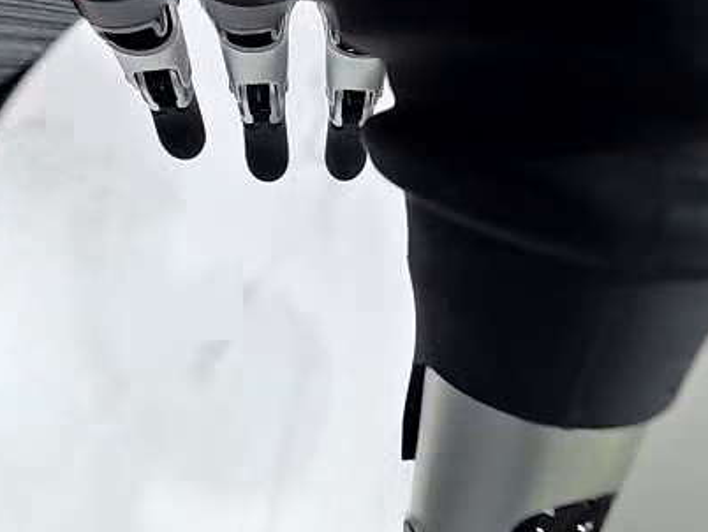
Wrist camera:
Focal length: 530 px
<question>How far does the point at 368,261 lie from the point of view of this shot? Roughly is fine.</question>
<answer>539mm.</answer>
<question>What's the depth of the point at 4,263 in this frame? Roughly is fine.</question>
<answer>Maybe 279mm.</answer>
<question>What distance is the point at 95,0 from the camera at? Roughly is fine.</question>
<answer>Roughly 105mm from the viewpoint.</answer>
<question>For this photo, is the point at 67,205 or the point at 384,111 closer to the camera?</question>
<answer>Pretty sure it's the point at 384,111.</answer>
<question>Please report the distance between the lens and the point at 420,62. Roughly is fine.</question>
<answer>About 56mm.</answer>
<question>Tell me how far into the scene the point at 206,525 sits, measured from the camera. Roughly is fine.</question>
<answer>The depth is 364mm.</answer>
